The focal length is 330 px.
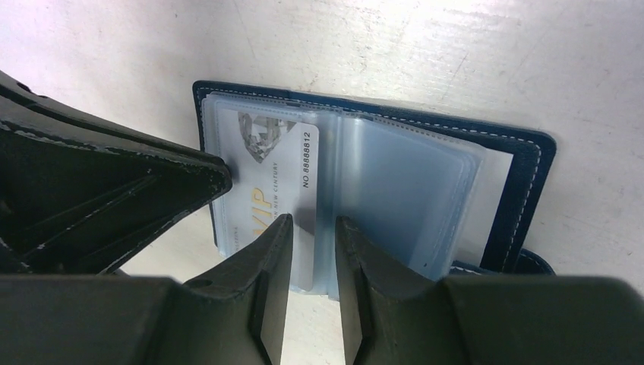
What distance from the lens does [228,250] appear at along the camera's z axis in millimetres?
191

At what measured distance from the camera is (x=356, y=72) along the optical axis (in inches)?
5.05

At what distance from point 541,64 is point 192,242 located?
22.3 centimetres

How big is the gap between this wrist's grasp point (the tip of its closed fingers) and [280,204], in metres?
0.019

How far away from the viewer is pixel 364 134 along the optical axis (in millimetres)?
130

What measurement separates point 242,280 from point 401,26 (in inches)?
3.83

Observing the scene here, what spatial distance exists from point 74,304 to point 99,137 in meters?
0.107

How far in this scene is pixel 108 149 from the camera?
4.61 inches

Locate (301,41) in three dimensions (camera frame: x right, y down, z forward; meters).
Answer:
(-0.007, -0.058, 0.135)

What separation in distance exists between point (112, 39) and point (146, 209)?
0.128m

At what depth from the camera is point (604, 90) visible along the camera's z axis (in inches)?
3.66

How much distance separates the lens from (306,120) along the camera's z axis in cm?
13.7

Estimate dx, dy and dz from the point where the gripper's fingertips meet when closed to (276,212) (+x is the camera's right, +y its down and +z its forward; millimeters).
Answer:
(-18, -3, 12)

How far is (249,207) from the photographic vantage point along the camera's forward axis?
170 millimetres

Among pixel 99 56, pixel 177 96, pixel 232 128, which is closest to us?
pixel 232 128

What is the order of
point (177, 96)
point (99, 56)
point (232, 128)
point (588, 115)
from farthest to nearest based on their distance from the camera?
point (99, 56), point (177, 96), point (232, 128), point (588, 115)

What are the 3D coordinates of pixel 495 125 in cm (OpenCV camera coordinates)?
(5.9, -1.9, 11.0)

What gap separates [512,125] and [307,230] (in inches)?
3.66

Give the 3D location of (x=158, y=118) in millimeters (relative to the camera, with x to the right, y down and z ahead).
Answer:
(-100, -39, 203)

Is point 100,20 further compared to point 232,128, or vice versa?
point 100,20

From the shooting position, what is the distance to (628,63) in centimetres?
8.9

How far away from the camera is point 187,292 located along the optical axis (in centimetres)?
3.9

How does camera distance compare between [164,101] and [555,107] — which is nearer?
[555,107]

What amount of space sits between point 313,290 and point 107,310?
0.472ft

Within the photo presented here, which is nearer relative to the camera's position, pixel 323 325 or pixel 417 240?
pixel 417 240

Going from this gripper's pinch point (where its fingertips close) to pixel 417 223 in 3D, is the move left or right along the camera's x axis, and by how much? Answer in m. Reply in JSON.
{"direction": "right", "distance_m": 0.041}

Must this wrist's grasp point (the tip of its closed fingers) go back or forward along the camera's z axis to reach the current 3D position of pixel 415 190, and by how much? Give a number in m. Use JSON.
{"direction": "back", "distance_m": 0.024}
